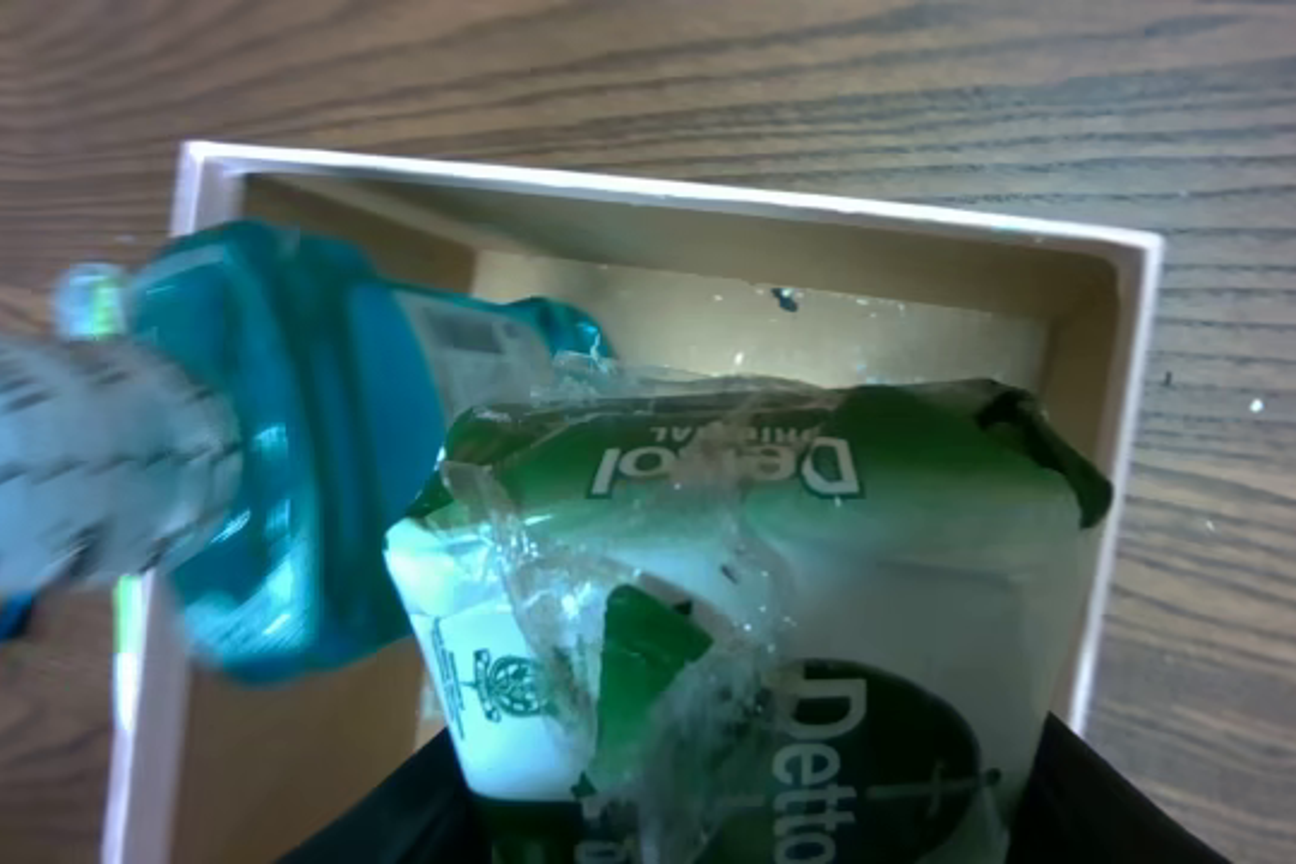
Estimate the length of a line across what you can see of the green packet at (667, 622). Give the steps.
True size ≈ 5.0 cm
Opposite edges: (414, 622), (1076, 622)
Size in the image = 1076 - 414 = 662 px
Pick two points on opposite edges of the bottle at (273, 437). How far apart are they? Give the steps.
True size ≈ 7.4 cm
Opposite edges: (210, 661), (329, 240)
Size in the image = √((329 - 210)² + (661 - 240)²) = 437 px
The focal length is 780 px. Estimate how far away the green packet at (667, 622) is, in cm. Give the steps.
Distance from the camera = focal length · true size / size in the image = 780 · 5.0 / 662 = 5.9 cm
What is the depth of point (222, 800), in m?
0.19
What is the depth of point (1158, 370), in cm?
21.3
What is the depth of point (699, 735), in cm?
6.0
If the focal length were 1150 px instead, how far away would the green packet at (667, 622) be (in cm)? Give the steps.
Distance from the camera = focal length · true size / size in the image = 1150 · 5.0 / 662 = 8.7 cm
